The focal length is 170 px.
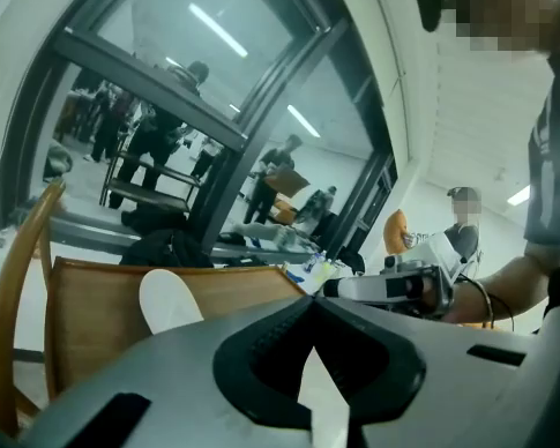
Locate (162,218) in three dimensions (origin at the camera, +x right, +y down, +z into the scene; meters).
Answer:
(-0.621, -0.021, 0.855)

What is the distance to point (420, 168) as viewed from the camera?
2473 millimetres

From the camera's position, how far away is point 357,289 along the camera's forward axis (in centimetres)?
15.1

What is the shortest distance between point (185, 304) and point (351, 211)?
2.108 metres

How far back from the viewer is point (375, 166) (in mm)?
1971

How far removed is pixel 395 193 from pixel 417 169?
61.9 cm

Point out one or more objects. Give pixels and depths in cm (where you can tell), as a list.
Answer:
- table [87, 312]
- slipper [169, 299]: 29.5 cm

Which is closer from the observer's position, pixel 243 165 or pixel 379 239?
pixel 243 165

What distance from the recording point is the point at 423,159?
229.6 centimetres

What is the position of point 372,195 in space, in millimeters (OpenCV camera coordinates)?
(1317, -402, 2248)

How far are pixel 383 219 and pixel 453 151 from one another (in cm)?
165.9

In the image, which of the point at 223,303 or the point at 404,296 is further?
the point at 223,303

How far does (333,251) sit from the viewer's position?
215.9 cm

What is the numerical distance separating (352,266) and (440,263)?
7.122 ft

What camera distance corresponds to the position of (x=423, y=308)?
158mm

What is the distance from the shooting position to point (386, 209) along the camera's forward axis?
257.5 cm

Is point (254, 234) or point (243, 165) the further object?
point (254, 234)

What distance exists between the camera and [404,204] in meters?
2.631
